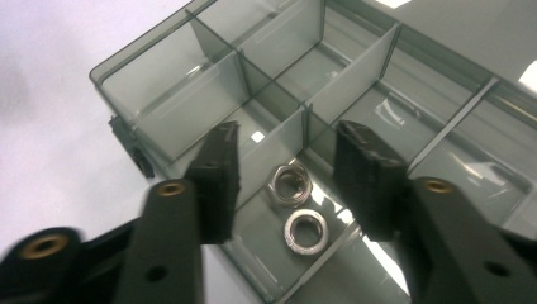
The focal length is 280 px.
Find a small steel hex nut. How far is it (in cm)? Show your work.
Position in the image: (289, 186)
Opposite edges: (267, 186), (312, 186)
Apparent size = 312 - 267 = 45 px
True size ≈ 2.3 cm
Distance = focal length · true size / apparent size = 280 · 2.3 / 45 = 14.3 cm
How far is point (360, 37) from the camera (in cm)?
18.3
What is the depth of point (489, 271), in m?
0.05
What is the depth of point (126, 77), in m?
0.16
